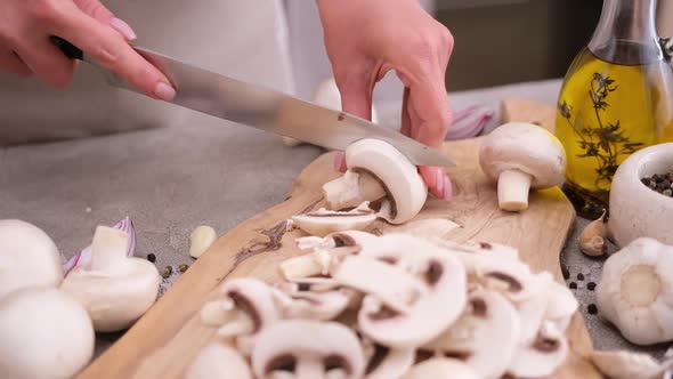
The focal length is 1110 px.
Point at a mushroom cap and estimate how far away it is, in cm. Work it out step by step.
Location: (114, 292)
Opposite edges: (62, 289), (157, 288)
Apparent size = sqrt((157 - 62)^2 + (289 - 288)^2) = 95 px
Actual size: about 4.6 cm
Distance from the camera = focal length * actual size / apparent size = 1110 * 4.6 / 95 = 53.7 cm
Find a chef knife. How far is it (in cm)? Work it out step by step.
Location: (264, 109)
Opposite edges: (51, 40), (452, 163)
Apparent size = sqrt((452 - 51)^2 + (163 - 40)^2) = 419 px
Actual size: about 22.4 cm
Distance from the camera = focal length * actual size / apparent size = 1110 * 22.4 / 419 = 59.3 cm
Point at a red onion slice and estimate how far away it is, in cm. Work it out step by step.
Location: (87, 251)
Opposite edges: (63, 269), (135, 230)
Apparent size = sqrt((135 - 63)^2 + (269 - 230)^2) = 82 px
Actual size: about 4.3 cm
Distance from the camera = focal length * actual size / apparent size = 1110 * 4.3 / 82 = 58.2 cm
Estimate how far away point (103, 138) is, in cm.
72.5
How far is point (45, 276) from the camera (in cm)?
53.5
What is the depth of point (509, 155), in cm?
59.3
